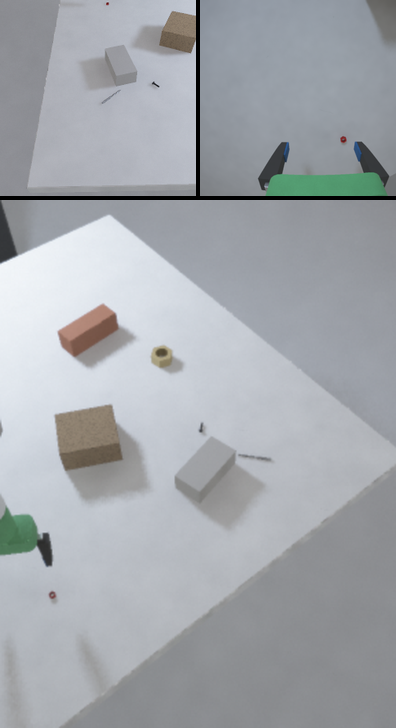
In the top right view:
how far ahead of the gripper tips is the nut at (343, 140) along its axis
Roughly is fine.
~6 cm
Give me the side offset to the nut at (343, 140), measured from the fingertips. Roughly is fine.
4 cm right
